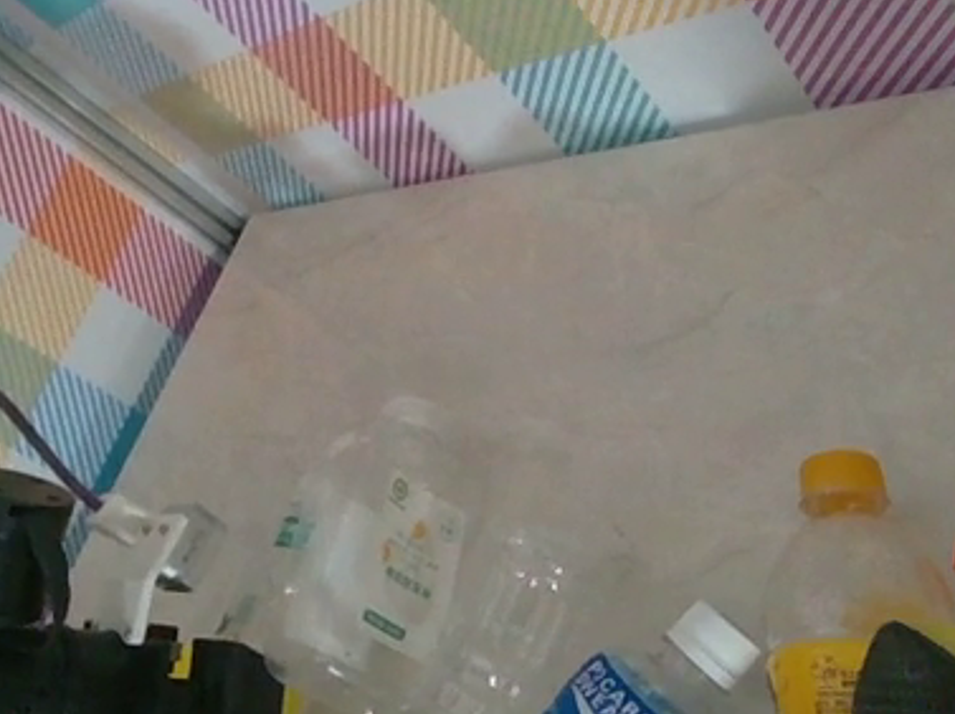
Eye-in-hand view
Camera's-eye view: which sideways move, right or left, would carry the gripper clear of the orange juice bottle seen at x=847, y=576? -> left
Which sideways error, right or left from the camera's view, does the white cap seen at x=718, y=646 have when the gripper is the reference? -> right
